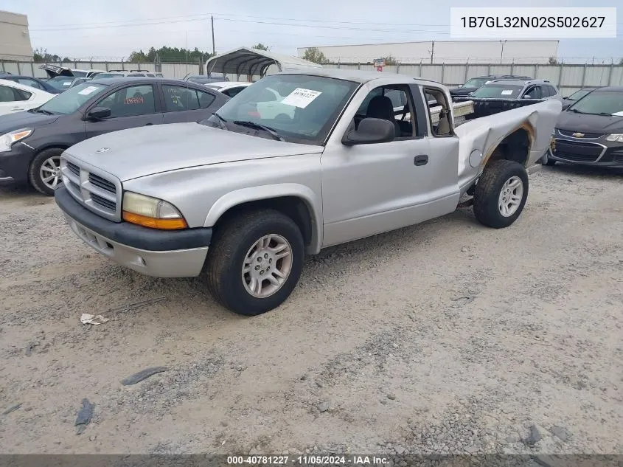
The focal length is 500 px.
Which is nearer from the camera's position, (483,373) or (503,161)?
(483,373)

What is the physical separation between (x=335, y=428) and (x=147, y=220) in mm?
1689

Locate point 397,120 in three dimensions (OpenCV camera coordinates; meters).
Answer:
(0.83, -1.08, 4.82)

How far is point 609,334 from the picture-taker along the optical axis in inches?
146

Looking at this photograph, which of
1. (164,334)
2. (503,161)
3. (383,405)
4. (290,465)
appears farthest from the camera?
(503,161)

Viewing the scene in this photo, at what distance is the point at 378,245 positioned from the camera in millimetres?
5371

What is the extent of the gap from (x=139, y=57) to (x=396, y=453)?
6514 centimetres

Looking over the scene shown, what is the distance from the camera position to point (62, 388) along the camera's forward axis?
9.61ft

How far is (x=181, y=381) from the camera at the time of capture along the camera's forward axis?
9.95ft

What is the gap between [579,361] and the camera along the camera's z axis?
3.34 m

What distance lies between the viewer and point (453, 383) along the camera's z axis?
3.09 metres

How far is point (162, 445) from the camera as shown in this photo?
99.6 inches

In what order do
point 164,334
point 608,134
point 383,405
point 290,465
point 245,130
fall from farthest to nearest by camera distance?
1. point 608,134
2. point 245,130
3. point 164,334
4. point 383,405
5. point 290,465

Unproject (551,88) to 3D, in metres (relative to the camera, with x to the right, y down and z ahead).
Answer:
(6.49, -3.93, 13.63)

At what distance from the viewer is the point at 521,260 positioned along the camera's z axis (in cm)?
512

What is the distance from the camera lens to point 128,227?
325cm

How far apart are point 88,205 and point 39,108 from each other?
501 centimetres

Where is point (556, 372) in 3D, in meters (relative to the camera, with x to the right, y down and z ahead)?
(1.56, 0.89, 3.21)

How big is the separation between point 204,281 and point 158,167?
0.87 meters

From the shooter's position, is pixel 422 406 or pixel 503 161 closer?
pixel 422 406

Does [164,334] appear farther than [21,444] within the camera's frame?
Yes

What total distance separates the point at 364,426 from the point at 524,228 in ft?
14.2

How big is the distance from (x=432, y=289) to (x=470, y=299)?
1.09 feet
